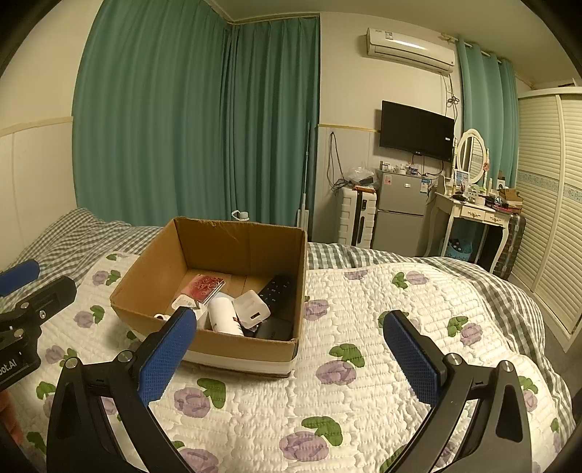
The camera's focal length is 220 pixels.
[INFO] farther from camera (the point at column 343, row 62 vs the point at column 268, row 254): the point at column 343, row 62
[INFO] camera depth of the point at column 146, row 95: 36.5 inches
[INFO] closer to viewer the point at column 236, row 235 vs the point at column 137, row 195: the point at column 236, row 235
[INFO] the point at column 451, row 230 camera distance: 65.5 inches
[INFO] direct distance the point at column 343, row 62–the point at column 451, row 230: 73.2 inches
